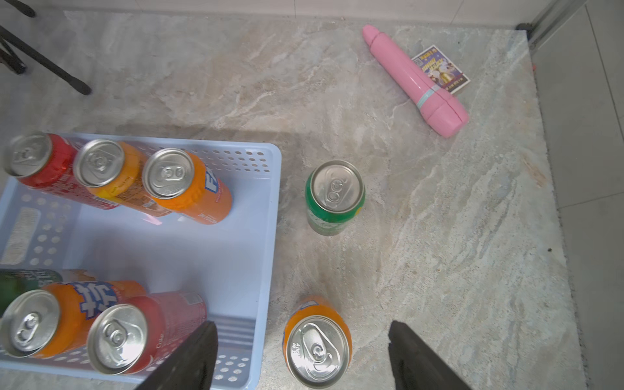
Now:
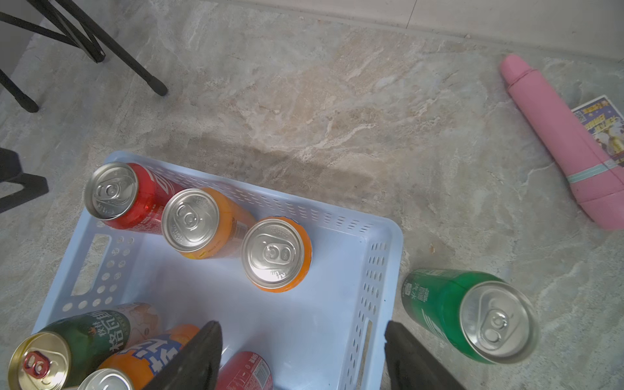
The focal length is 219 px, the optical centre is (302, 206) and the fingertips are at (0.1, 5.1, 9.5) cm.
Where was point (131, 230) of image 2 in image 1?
[52, 190]
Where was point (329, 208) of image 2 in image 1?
[223, 144]
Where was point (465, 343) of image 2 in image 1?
[316, 206]
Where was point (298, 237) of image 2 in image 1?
[189, 159]
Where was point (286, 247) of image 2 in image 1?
[179, 167]
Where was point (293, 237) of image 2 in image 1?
[185, 159]
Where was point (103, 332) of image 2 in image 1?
[31, 277]
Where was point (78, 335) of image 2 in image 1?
[6, 277]
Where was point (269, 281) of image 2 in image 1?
[167, 195]
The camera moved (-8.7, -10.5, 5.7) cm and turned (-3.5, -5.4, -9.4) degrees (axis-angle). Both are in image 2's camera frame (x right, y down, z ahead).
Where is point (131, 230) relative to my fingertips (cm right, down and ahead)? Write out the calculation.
Match in image 1: (52, 190)
Lens distortion: small
Without the rotation = (52, 190) rotated by (3.5, 5.4, 9.4) degrees = (99, 143)
Parallax in y = 143 − 230 = -87 px
Pixels from centre = 143 − 206 = -63 px
Depth = (focal length × move down − pixels from centre × move ahead) ÷ parallax = (219 × (-10.5) − (-63) × 5.7) ÷ (-87) = (-2299.5 − (-359.1)) ÷ (-87) = -1940.4 ÷ (-87) = 22.3 cm
Right of the camera ≈ -17.4 cm
Down from the camera ≈ 2.2 cm
From the fingertips = (right, down, depth) − fingertips = (-17.4, 2.2, 22.3) − (0.1, 5.1, 9.5) = (-17.5, -2.9, 12.8) cm
Between the fingers? no
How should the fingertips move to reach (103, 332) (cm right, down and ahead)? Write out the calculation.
Match in image 1: (31, 277)
Lens distortion: small
Without the rotation = (31, 277) rotated by (3.5, 5.4, 9.4) degrees = (75, 218)
Parallax in y = 218 − 332 = -114 px
Pixels from centre = 218 − 206 = 12 px
Depth = (focal length × move down − pixels from centre × move ahead) ÷ parallax = (219 × (-10.5) − 12 × 5.7) ÷ (-114) = (-2299.5 − 68.4) ÷ (-114) = -2367.9 ÷ (-114) = 20.8 cm
Right of the camera ≈ -18.9 cm
Down from the camera ≈ 11.1 cm
From the fingertips = (right, down, depth) − fingertips = (-18.9, 11.1, 20.8) − (0.1, 5.1, 9.5) = (-19.0, 6.0, 11.3) cm
Between the fingers? no
